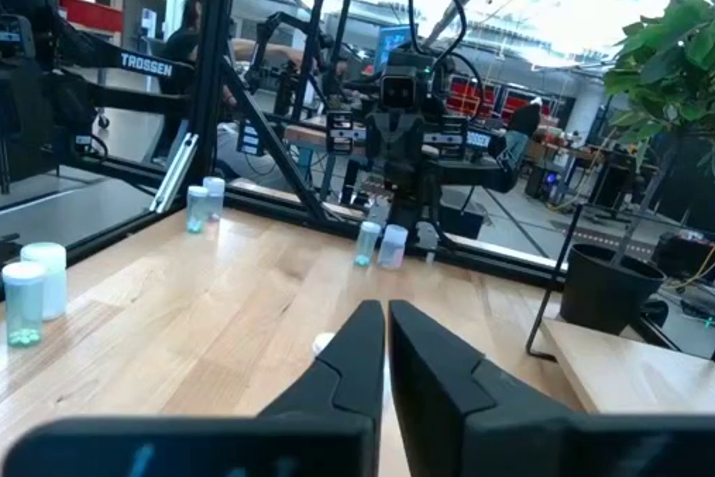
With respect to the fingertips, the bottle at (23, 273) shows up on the left side of the frame.
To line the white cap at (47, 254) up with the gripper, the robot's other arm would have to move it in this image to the right.
